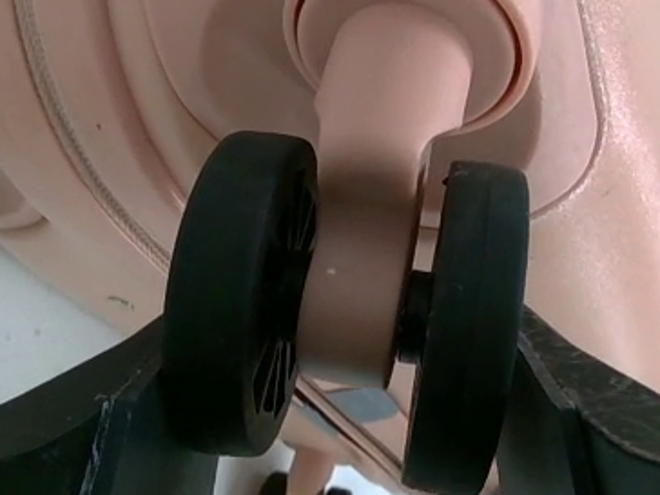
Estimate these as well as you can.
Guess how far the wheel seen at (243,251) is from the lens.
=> The wheel seen at (243,251) sits about 97mm away.
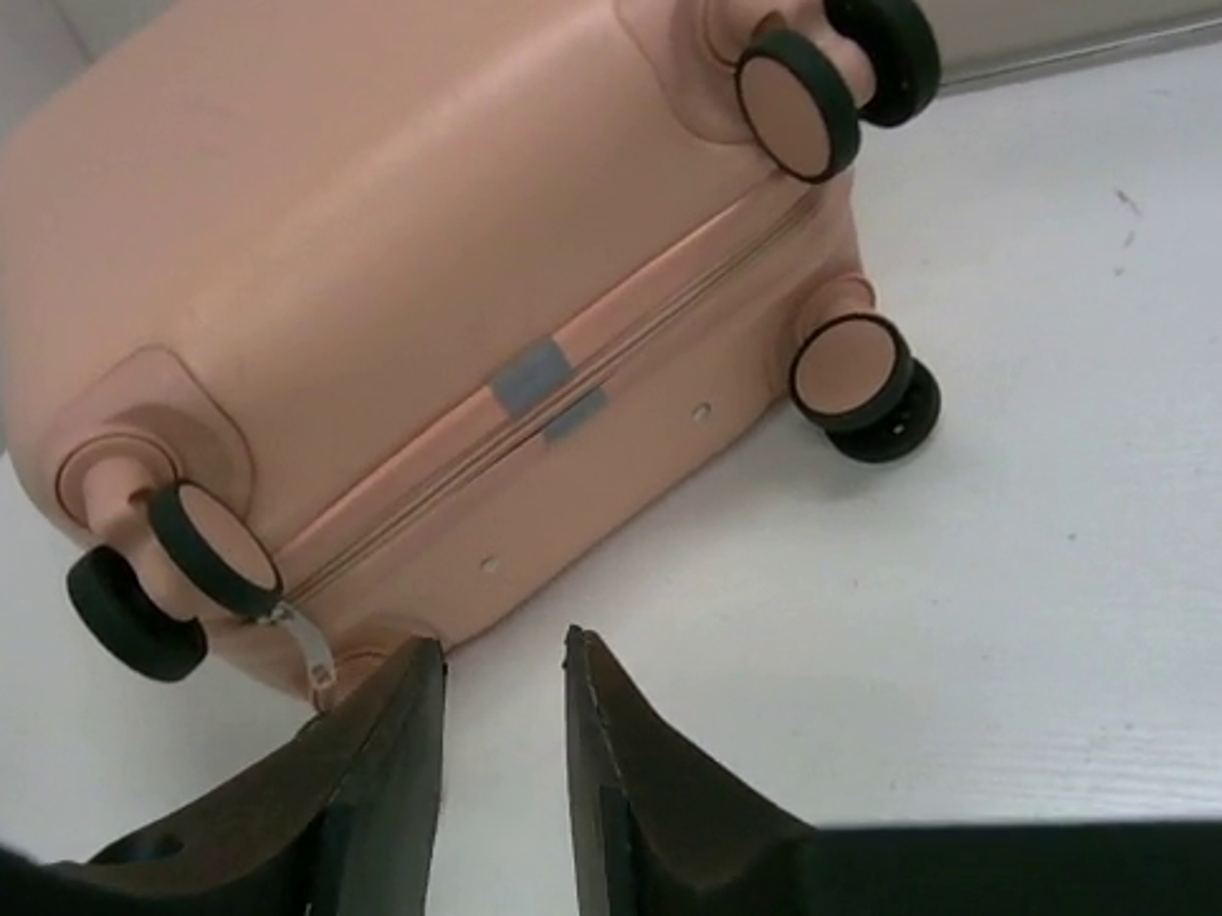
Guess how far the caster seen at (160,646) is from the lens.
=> The caster seen at (160,646) sits about 335mm away.
